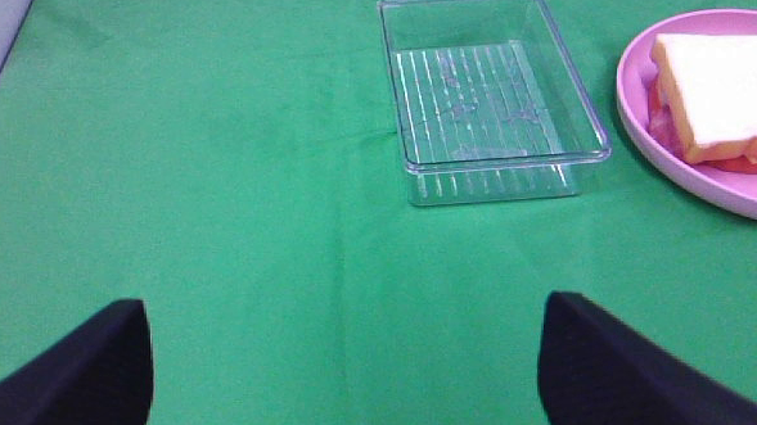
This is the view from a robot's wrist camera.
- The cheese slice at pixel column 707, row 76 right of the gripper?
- Yes
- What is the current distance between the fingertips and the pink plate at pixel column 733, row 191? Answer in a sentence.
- The pink plate at pixel column 733, row 191 is 38.3 centimeters away.
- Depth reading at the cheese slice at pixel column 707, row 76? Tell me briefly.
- 44.9 centimeters.
